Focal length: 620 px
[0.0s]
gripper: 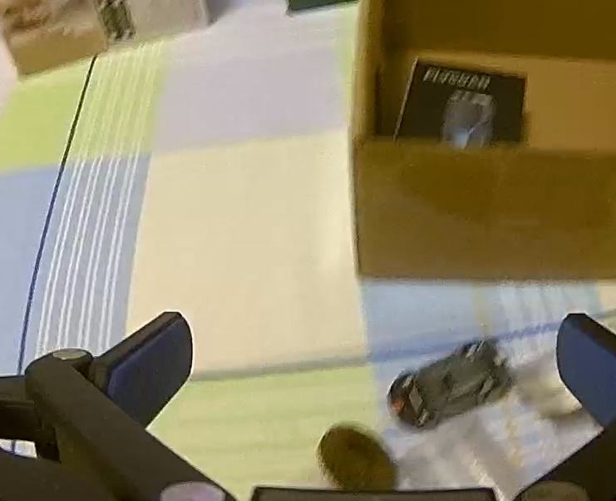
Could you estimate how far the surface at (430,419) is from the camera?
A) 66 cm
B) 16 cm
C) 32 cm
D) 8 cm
C) 32 cm
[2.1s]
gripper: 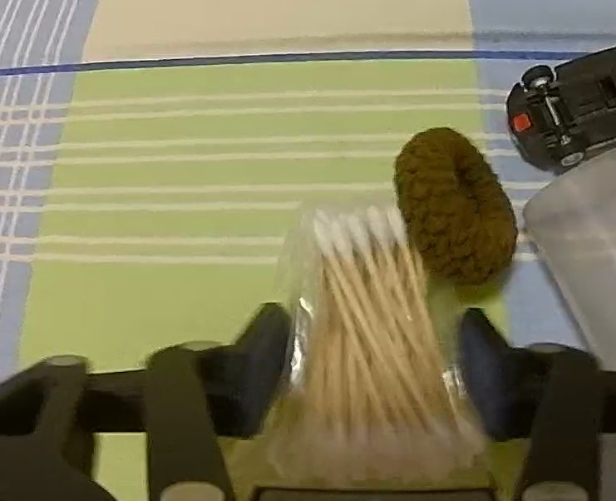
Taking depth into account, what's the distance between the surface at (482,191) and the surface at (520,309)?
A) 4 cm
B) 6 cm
A) 4 cm
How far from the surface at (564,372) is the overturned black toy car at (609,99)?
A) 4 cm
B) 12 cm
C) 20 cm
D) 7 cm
B) 12 cm
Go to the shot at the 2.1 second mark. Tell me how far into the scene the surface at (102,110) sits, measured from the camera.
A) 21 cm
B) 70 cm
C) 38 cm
A) 21 cm
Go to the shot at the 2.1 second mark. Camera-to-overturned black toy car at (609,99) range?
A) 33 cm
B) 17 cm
B) 17 cm
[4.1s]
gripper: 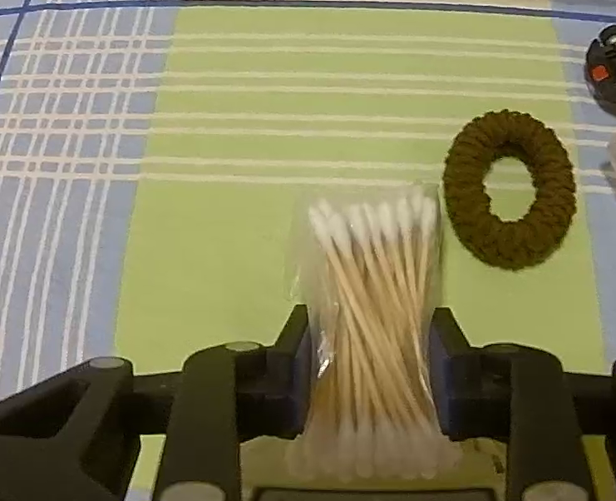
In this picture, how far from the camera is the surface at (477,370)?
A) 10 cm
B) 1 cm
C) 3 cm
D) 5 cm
A) 10 cm
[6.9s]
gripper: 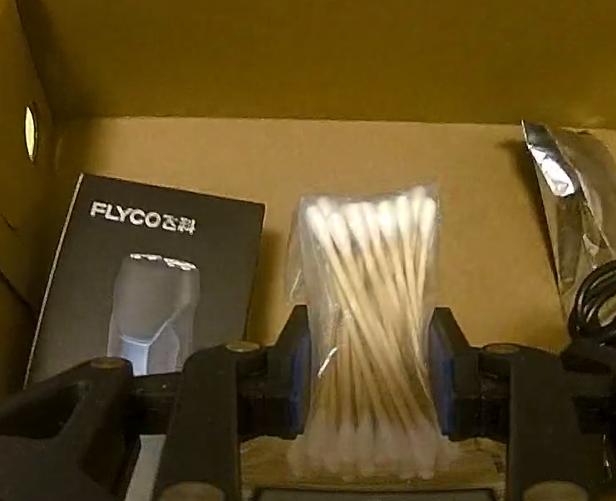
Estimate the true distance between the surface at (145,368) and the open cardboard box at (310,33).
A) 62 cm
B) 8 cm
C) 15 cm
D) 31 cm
C) 15 cm
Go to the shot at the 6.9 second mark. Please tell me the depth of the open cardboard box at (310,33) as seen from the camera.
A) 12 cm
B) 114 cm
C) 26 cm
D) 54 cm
C) 26 cm
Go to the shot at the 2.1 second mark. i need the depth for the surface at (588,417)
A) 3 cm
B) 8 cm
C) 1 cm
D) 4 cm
B) 8 cm
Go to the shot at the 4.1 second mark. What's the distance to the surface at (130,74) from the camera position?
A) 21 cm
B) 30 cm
A) 21 cm
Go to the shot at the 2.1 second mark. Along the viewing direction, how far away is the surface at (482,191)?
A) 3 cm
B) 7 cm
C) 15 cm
C) 15 cm
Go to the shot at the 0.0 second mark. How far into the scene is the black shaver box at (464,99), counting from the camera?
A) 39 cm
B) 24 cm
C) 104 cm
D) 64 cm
A) 39 cm
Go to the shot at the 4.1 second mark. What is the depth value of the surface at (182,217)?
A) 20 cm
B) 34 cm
A) 20 cm
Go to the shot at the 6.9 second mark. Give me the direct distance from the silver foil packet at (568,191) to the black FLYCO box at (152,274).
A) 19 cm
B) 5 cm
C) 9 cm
A) 19 cm
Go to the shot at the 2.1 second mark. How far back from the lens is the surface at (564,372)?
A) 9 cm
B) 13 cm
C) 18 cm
A) 9 cm
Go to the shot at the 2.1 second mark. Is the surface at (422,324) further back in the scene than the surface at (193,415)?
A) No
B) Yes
B) Yes
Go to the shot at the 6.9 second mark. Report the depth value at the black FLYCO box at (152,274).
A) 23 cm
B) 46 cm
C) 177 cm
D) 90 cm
A) 23 cm
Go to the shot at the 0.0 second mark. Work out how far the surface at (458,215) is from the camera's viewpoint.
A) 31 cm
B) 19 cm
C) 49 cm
A) 31 cm
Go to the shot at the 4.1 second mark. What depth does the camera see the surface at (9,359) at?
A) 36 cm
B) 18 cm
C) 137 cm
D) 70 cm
B) 18 cm
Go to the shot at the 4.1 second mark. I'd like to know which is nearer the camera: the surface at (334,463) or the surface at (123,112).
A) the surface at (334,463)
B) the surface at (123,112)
A) the surface at (334,463)
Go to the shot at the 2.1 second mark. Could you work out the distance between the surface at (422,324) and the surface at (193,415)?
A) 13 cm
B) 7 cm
B) 7 cm
